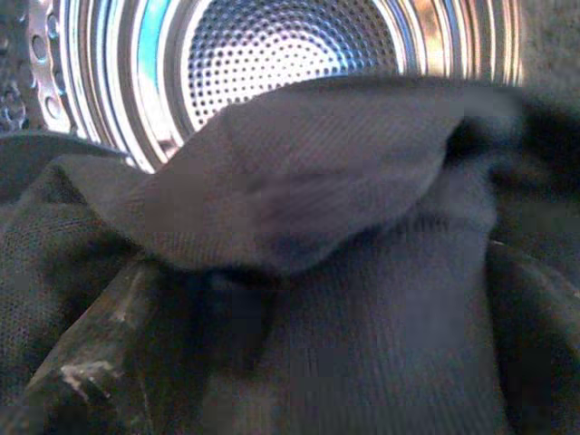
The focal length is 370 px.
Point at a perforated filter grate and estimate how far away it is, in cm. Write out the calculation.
Position in the image: (255, 47)
Endpoints: (188, 69), (381, 14)
Size in the image = √((381 - 188)² + (69 - 14)²) = 201 px
Real size ≈ 28.1 cm
Depth = focal length · real size / size in the image = 370 · 28.1 / 201 = 51.7 cm
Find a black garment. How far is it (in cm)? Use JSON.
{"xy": [327, 217], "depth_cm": 6.3}
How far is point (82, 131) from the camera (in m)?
0.461
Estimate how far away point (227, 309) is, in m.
0.080
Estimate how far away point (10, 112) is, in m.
0.385
